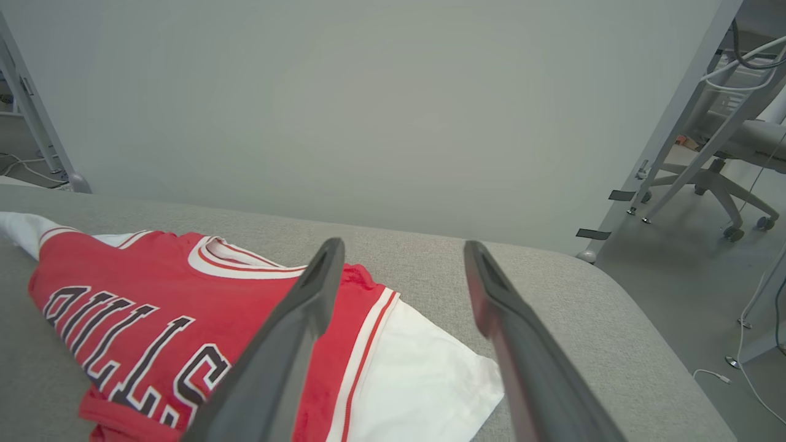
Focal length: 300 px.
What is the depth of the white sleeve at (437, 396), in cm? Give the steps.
Physical size ~ 9.5 cm
Opposite edges: (367, 367), (487, 417)
Size in pixels = sqrt((487 - 367)**2 + (417 - 367)**2) = 130 px
Depth = focal length * physical size / size in pixels = 300 * 9.5 / 130 = 21.9 cm
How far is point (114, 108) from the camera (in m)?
0.57
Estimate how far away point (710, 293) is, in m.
1.02
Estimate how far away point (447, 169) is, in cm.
56.7
